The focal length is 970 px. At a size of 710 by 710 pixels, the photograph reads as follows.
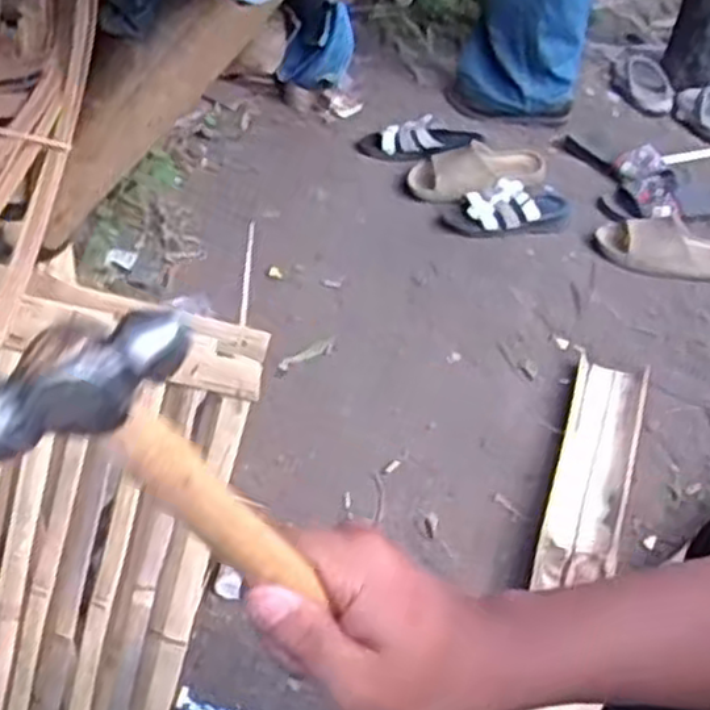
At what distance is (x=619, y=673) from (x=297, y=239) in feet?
4.30

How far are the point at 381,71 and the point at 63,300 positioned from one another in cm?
145.3

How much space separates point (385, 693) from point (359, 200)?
149.4cm

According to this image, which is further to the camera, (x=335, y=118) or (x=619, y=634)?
(x=335, y=118)

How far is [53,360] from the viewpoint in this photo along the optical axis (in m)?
0.26

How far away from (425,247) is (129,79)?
0.99 metres

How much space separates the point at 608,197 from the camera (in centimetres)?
188.6

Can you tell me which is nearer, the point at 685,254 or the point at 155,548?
the point at 155,548

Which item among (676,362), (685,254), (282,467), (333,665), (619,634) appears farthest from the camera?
(685,254)

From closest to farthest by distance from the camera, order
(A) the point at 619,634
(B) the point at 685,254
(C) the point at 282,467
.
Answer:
(A) the point at 619,634, (C) the point at 282,467, (B) the point at 685,254

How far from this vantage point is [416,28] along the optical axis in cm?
232.3

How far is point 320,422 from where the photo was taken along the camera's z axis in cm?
137.9

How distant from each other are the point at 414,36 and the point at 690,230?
0.87m

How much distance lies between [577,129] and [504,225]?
540mm

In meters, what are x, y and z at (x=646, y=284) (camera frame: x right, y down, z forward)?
(0.501, -0.120, 1.685)

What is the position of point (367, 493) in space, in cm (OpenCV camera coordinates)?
(1.7, 18.6, 129.5)

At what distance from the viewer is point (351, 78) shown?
2158mm

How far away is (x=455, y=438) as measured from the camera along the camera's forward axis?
1381 mm

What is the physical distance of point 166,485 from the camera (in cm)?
31.0

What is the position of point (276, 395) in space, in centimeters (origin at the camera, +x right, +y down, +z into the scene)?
(-11.6, 6.0, 143.5)

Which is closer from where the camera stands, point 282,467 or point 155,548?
point 155,548

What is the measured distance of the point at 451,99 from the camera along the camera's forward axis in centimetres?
218.3

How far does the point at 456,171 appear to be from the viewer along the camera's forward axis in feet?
5.96
